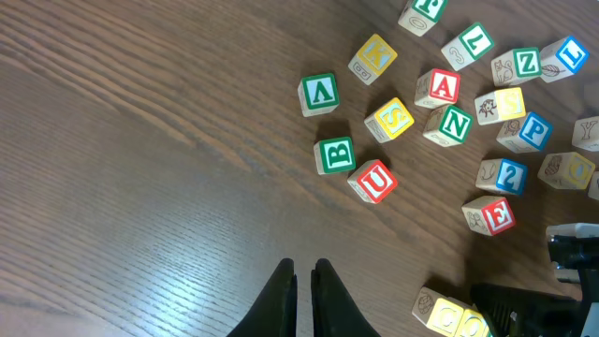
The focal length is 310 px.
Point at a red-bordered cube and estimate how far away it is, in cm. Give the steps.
Pixel: (372, 182)
Endpoints: (359, 194), (387, 169)
Apparent size = sqrt((387 - 359)**2 + (194 - 169)**2) = 38 px
True size ~ 3.4 cm
Distance = focal length * true size / apparent size = 310 * 3.4 / 38 = 27.7 cm
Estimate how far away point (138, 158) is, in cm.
28.3
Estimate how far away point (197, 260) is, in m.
0.286
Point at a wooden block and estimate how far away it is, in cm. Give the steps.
Pixel: (375, 56)
Endpoints: (360, 49), (384, 70)
Apparent size = sqrt((384 - 360)**2 + (70 - 49)**2) = 32 px
True size ~ 3.0 cm
Distance = focal length * true size / apparent size = 310 * 3.0 / 32 = 29.1 cm
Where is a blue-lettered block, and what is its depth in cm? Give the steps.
Pixel: (525, 132)
Endpoints: (514, 151), (537, 115)
Apparent size = sqrt((537 - 514)**2 + (151 - 115)**2) = 43 px
True size ~ 4.1 cm
Distance = focal length * true size / apparent size = 310 * 4.1 / 43 = 29.6 cm
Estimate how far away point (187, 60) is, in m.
0.292
